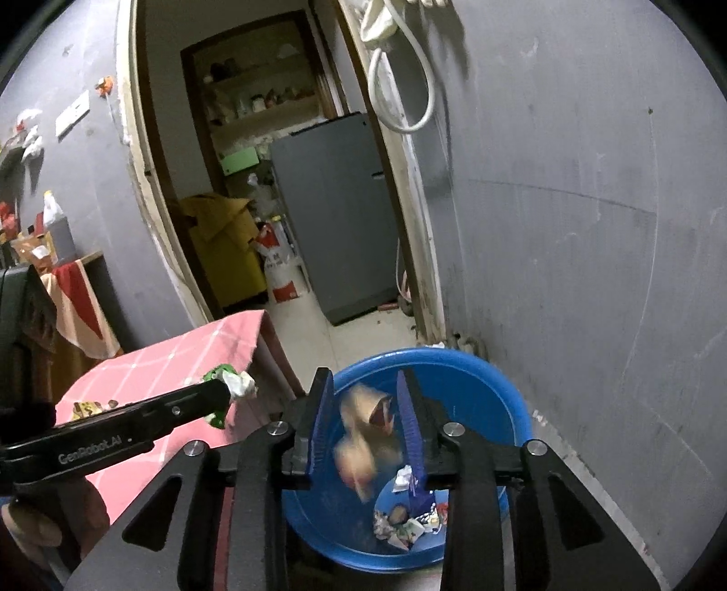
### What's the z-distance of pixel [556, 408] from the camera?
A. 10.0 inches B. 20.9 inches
B

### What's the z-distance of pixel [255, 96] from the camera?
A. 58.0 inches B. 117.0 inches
A

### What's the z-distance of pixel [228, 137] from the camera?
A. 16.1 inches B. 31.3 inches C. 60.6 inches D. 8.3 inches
C

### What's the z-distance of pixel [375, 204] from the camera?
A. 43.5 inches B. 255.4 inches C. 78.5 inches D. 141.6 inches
A

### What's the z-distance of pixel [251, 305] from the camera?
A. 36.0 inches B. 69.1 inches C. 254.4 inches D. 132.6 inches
B

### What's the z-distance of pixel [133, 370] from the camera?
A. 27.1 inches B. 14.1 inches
B

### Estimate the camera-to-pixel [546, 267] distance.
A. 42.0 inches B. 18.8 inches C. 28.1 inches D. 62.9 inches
B

